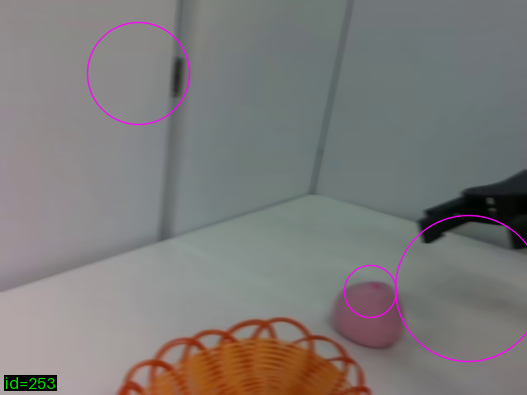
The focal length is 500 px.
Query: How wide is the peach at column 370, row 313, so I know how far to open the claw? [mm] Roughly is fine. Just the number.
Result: 65
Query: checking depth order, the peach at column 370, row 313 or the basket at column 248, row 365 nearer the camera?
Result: basket
